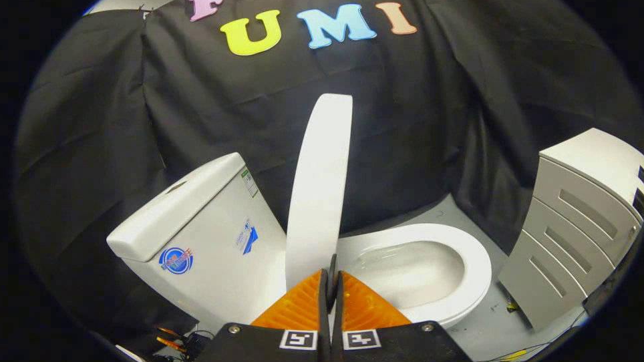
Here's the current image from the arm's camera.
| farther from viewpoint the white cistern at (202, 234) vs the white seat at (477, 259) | The white seat. |
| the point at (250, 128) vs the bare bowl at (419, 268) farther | The point at (250, 128). |
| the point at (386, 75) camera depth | 39.2 inches. |
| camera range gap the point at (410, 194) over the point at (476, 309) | 28.0 inches. |
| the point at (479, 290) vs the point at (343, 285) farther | The point at (479, 290). |
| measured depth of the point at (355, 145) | 41.8 inches. |
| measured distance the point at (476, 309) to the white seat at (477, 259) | 17.5 inches. |
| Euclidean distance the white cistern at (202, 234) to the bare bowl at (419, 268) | 18.2 inches. |
